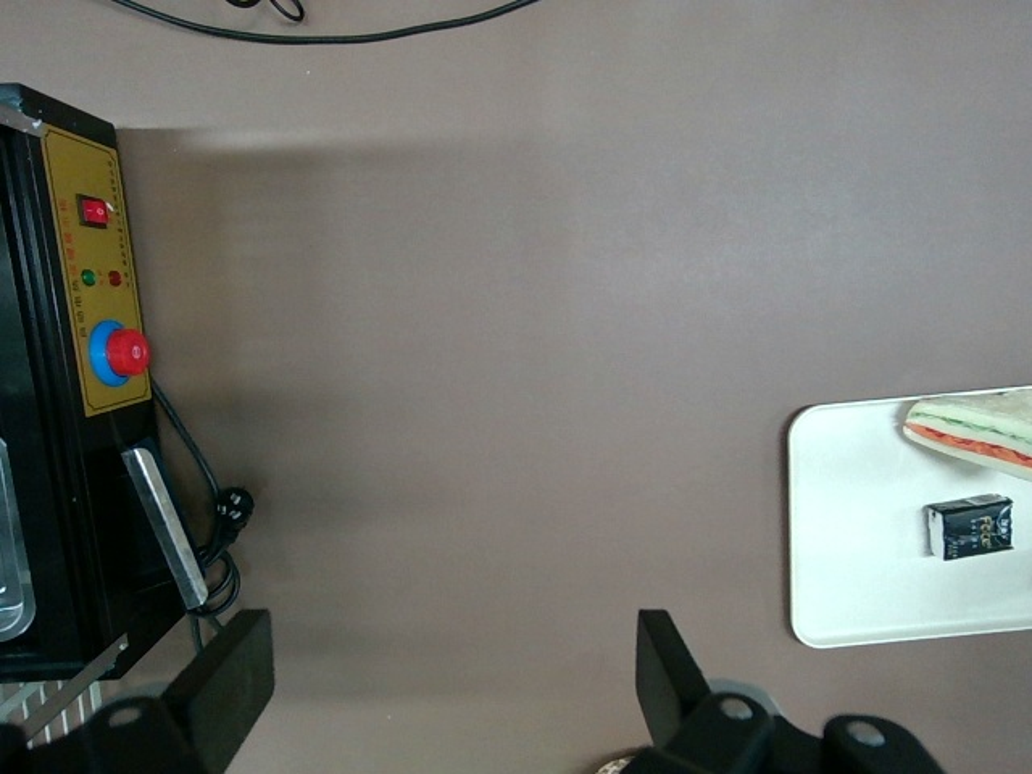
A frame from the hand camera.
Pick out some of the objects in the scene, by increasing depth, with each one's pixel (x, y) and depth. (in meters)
- sandwich: [994, 431]; 0.529 m
- small black box: [974, 526]; 0.595 m
- white tray: [863, 570]; 0.634 m

